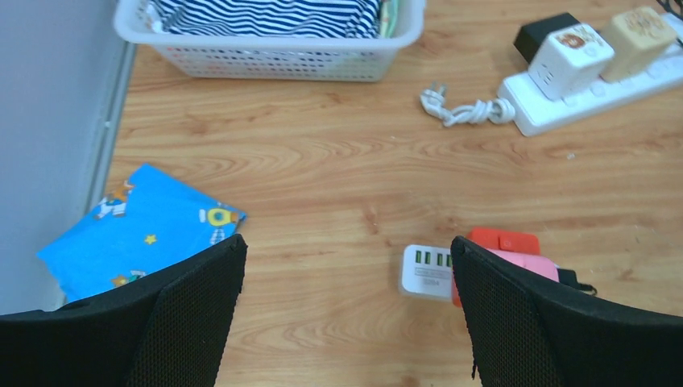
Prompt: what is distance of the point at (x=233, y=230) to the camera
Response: Close to 39.1 centimeters.

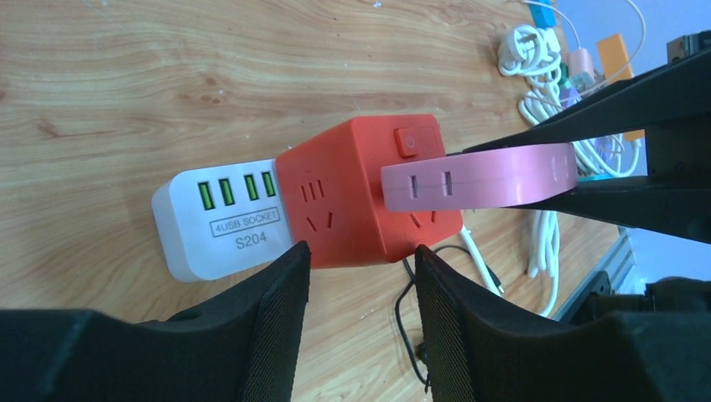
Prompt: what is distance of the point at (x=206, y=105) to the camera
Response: Close to 19.6 centimeters.

